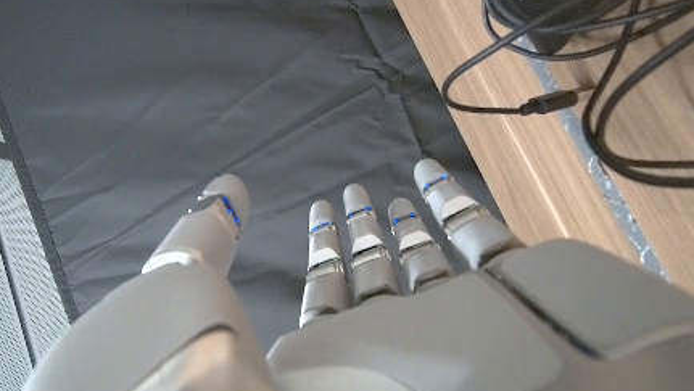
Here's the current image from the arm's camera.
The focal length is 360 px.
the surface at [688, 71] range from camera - 14.8 cm
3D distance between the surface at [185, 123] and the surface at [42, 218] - 41.3 cm
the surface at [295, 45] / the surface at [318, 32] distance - 4.1 cm
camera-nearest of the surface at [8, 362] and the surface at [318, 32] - the surface at [318, 32]
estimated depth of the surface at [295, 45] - 59.2 cm
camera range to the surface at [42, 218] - 72.0 cm
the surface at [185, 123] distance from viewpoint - 64.0 cm
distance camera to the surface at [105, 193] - 68.4 cm
